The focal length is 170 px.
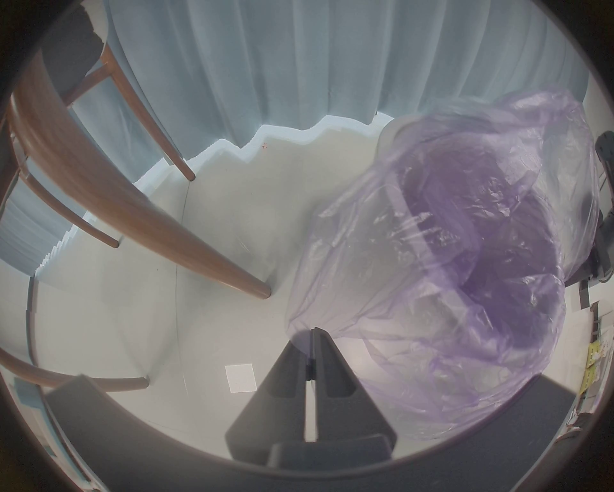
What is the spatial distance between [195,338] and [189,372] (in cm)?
7.2

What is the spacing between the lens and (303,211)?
0.354m

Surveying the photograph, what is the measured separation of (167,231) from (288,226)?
0.820ft

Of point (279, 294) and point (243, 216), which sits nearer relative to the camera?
point (279, 294)

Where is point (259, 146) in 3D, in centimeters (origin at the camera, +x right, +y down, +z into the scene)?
(-14.2, -29.9, 44.7)

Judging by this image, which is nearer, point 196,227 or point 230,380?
point 230,380

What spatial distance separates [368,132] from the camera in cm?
46.8

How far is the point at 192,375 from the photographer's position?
0.726 feet

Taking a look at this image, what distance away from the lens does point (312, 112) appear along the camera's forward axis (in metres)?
0.423

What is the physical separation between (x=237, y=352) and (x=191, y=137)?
0.562 metres

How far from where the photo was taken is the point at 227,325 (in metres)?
0.263

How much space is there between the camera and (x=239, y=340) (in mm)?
253

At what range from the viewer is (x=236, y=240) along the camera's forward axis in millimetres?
327

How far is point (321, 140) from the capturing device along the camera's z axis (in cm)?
45.1

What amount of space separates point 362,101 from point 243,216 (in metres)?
0.489

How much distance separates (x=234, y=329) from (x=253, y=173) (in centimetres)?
36.4

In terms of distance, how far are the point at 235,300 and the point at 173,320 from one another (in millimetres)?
149

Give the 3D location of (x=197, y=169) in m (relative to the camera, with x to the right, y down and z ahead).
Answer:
(-0.328, -0.228, 0.416)

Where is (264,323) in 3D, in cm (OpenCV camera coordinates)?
(-7.3, 13.4, 26.6)

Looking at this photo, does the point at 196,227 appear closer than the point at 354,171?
Yes

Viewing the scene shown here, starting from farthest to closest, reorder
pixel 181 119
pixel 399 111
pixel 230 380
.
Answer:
pixel 399 111 → pixel 181 119 → pixel 230 380

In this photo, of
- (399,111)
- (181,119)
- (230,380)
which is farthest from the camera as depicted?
(399,111)

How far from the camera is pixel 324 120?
1.611 ft
